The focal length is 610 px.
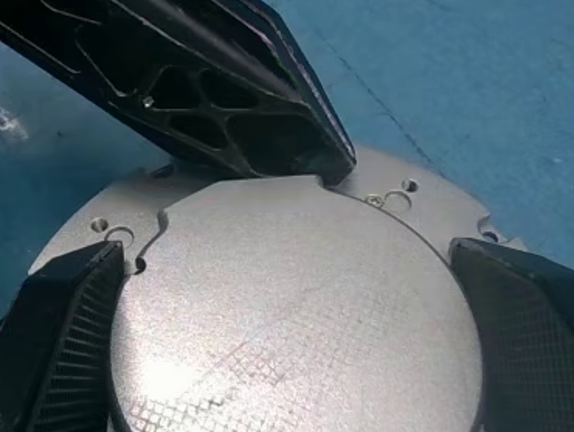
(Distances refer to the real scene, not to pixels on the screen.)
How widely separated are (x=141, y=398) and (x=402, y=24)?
0.557 feet

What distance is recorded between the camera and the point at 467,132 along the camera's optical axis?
191 millimetres

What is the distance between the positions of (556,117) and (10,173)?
164 mm

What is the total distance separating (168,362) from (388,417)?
0.102ft

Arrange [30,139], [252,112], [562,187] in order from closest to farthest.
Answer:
[252,112] → [30,139] → [562,187]

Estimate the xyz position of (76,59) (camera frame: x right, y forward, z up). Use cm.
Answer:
(-3.4, 9.5, 2.5)

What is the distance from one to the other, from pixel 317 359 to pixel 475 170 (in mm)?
112

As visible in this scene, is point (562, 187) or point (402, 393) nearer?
point (402, 393)

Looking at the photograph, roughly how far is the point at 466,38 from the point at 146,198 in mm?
148

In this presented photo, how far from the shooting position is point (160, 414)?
8.3 cm

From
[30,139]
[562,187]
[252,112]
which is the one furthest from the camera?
[562,187]

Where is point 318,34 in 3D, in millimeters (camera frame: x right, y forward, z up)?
(10, 204, 60)

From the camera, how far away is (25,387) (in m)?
0.063

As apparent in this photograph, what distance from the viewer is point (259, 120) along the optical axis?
104 millimetres

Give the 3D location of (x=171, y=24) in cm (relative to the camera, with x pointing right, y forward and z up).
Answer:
(-1.8, 9.3, 3.0)

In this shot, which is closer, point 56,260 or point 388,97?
point 56,260

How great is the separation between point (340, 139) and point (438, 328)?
36 millimetres

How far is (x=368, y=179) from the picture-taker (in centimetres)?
11.7

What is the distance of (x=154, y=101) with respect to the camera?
10.0 centimetres

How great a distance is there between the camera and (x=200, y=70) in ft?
0.315

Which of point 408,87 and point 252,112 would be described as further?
point 408,87

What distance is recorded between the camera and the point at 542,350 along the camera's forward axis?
0.266 feet

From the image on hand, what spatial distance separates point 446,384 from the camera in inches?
3.54
